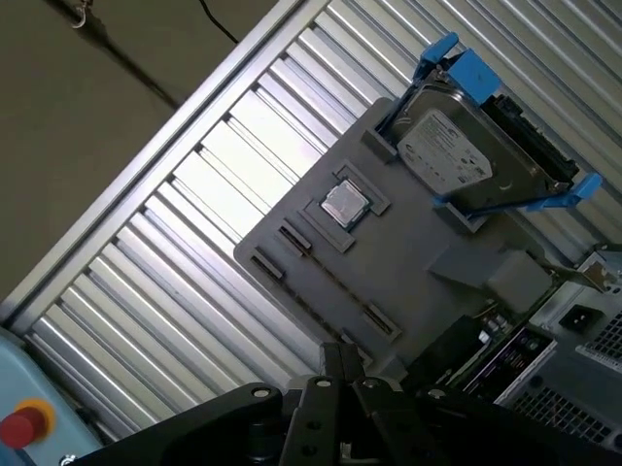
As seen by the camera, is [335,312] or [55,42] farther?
[55,42]

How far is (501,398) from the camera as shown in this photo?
309mm

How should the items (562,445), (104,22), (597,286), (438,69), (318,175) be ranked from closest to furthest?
(562,445)
(438,69)
(597,286)
(318,175)
(104,22)

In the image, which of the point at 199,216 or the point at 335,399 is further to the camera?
the point at 199,216

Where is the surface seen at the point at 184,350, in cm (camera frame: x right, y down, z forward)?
(-12.1, 10.8, 36.3)

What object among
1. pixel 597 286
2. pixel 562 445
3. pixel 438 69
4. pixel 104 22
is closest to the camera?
pixel 562 445

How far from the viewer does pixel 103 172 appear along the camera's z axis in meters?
0.93

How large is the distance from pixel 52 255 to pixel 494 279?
1.232ft

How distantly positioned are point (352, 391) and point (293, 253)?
0.806ft

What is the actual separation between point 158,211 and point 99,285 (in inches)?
3.61

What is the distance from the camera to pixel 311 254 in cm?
35.1

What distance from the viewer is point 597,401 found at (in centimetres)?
24.2

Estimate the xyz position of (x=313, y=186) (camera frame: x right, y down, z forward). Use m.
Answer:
(0.002, -0.046, 0.351)

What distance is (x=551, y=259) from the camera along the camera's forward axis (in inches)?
14.36

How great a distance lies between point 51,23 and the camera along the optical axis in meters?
0.92

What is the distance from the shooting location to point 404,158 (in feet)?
1.10

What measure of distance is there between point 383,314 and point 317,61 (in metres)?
0.24

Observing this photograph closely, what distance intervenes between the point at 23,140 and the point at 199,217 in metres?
0.86

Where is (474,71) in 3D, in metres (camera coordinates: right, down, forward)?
(0.087, -0.088, 0.202)

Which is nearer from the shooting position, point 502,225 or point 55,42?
point 502,225

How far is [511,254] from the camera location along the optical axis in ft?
0.73

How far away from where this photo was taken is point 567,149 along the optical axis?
0.36 meters

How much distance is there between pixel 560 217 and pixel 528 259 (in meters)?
0.19
